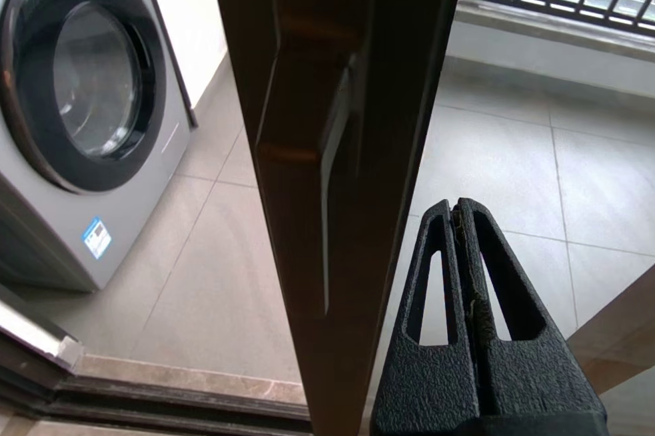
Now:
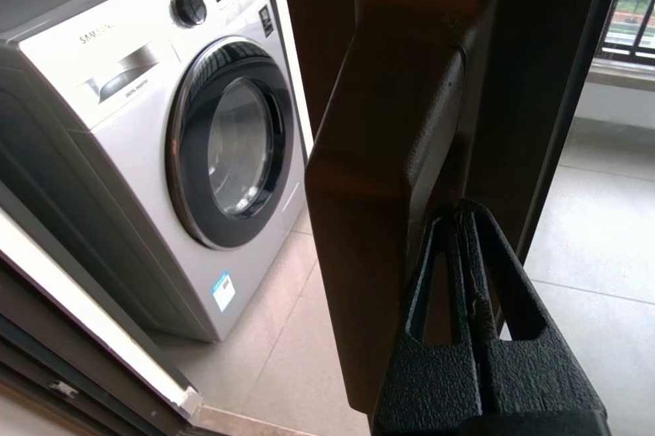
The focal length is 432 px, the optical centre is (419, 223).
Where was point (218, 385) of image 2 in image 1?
[101, 333]
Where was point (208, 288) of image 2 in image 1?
[77, 235]
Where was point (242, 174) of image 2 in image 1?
[107, 113]
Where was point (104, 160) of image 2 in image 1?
out of view
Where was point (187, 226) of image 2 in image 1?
[40, 169]
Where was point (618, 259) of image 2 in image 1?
[499, 195]
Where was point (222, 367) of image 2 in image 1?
[104, 315]
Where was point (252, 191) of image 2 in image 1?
[121, 131]
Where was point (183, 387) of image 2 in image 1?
[58, 337]
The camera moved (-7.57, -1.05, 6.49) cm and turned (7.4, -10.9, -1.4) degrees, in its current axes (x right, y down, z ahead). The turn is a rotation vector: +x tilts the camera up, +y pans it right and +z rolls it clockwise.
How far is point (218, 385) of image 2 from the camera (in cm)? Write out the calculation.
In image 1: (101, 333)
Lens distortion: small
Corrected for the turn = (101, 333) rotated by (-7.4, 10.9, 1.4) degrees = (201, 372)
Shift in x = 201 − 218 = -17 px
Pixels from centre = 201 − 419 = -218 px
Depth = (focal length × move right − pixels from centre × move ahead) / shift = (432 × (-7.57) − (-218) × 6.49) / (-17) = (-3270.24 − (-1414.82)) / (-17) = -1855.42 / (-17) = 109.1 cm
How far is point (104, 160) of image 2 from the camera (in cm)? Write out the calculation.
In image 1: out of view, so can't triangulate
Depth ≈ 67.9 cm
